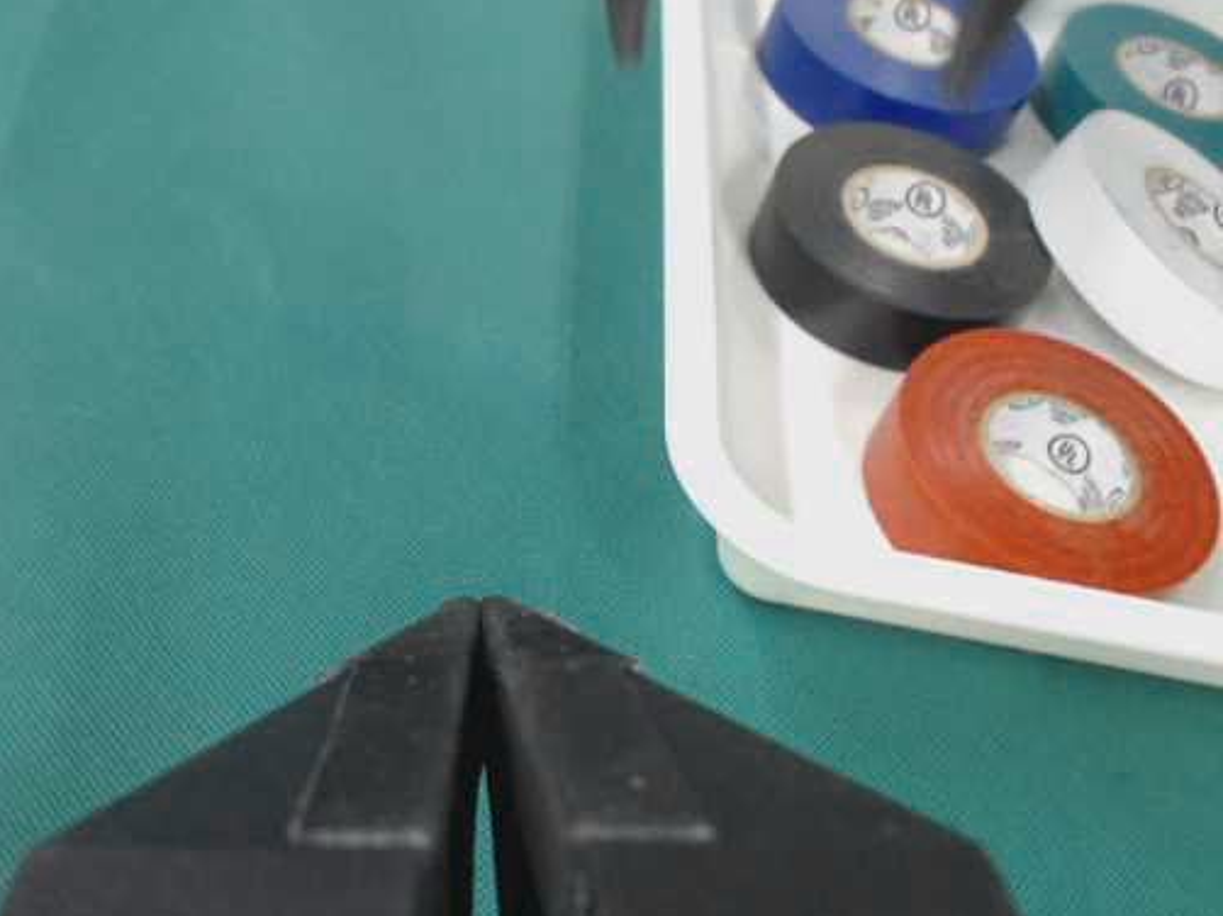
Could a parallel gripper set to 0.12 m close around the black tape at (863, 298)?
Yep.
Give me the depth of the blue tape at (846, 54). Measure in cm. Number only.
38.4
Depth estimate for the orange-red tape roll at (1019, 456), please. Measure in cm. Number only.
30.8
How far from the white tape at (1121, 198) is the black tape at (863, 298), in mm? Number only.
62
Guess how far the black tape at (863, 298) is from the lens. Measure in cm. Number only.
33.9
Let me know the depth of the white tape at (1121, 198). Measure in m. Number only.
0.344
